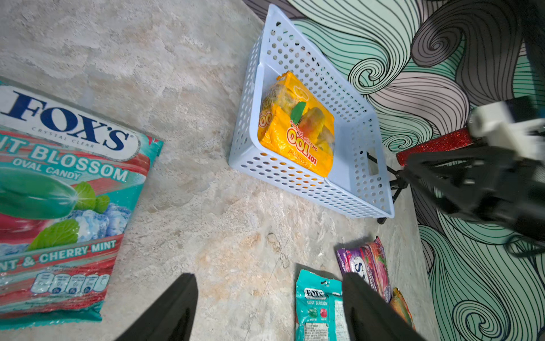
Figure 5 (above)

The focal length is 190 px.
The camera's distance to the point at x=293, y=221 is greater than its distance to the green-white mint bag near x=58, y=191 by 17.4 cm.
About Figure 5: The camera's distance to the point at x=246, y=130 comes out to 23.7 cm.
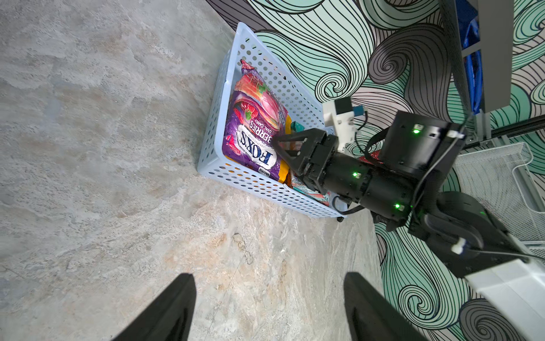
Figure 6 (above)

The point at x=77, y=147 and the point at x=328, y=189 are 31.1 cm apart.
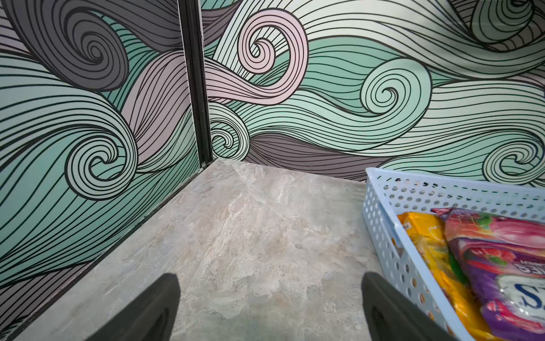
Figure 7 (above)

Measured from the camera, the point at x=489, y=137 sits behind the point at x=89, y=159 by 12.5 cm.
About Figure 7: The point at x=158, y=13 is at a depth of 34.6 cm.
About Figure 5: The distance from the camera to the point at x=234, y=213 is 25.6 cm.
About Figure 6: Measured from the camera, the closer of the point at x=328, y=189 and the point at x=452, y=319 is the point at x=328, y=189.
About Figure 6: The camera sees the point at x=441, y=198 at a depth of 23.2 cm.
